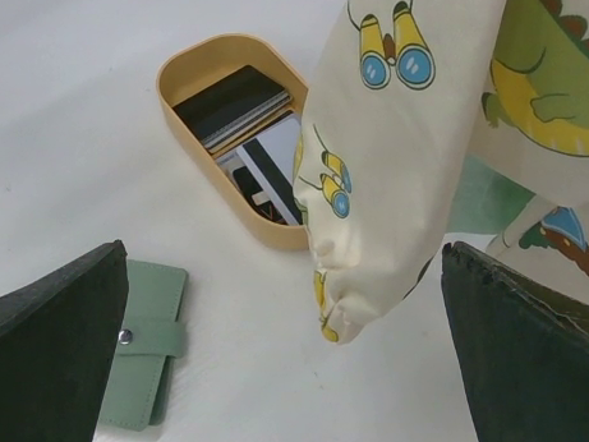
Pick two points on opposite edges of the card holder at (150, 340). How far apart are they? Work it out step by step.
Physical span ≈ 10.2 cm
Opposite edges: (134, 429), (164, 266)
Apparent span = √((164 − 134)² + (429 − 266)²) = 166 px
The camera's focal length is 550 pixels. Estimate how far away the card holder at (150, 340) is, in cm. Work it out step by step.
Distance from the camera = focal length × physical span / apparent span = 550 × 10.2 / 166 = 33.8 cm
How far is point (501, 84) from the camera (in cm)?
15.5
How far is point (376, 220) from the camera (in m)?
0.20
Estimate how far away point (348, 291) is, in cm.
22.9
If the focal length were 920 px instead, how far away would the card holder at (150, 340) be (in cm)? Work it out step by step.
Distance from the camera = focal length × physical span / apparent span = 920 × 10.2 / 166 = 56.5 cm
